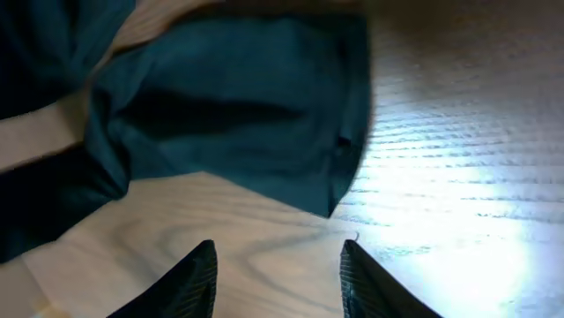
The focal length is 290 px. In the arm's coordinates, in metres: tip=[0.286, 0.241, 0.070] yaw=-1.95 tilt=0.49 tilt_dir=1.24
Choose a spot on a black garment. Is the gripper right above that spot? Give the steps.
Black garment: pixel (232, 101)
Spot straight below the gripper: (348, 165)
Offset right in the image: about -0.074 m
Offset up in the image: about 0.027 m
Image right, in the arm's axes = (cos(yaw), sin(yaw)) = (cos(-1.95), sin(-1.95)) = (-0.370, -0.929)
Image up, in the arm's axes = (-sin(yaw), cos(yaw)) = (0.929, -0.370)
Move = offset right * image right + offset up * image up = -0.074 * (-0.370, -0.929) + 0.027 * (0.929, -0.370) = (0.052, 0.059) m
New position = tip + move = (0.286, 0.241) + (0.052, 0.059) = (0.338, 0.300) m
Length of the move = sqrt(0.052^2 + 0.059^2) = 0.079 m
Lined up (within 0.02 m)? 0.079 >= 0.02, so no
